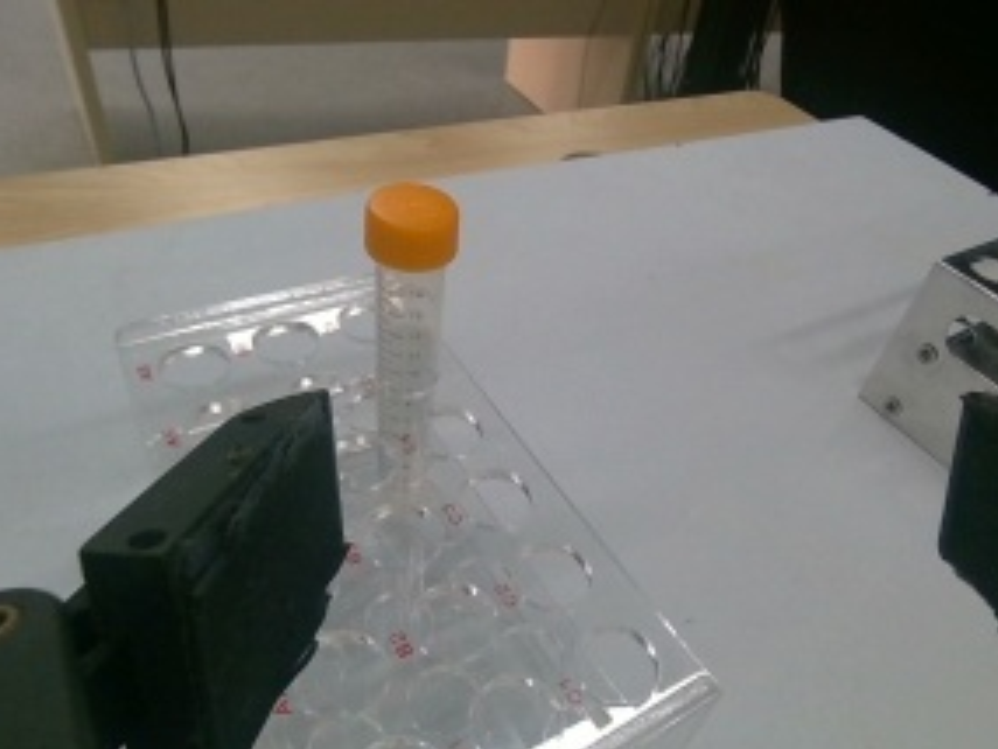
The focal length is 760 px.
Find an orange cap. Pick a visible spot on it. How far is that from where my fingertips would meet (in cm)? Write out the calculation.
Where the fingertips would meet: at (631, 433), depth ≈ 11.2 cm
Orange cap: at (411, 218), depth ≈ 16.5 cm
Ahead = object depth - fingertip depth = 16.5 - 11.2 = 5.3 cm
Right of the fingertips ≈ -4.3 cm
Down from the fingertips ≈ -4.6 cm
Distance = √(ahead² + right² + down²) = √(5.3² + (-4.3)² + (-4.6)²) = 8.2 cm
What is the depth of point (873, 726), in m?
0.230
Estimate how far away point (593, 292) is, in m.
0.370
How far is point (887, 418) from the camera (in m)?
0.337
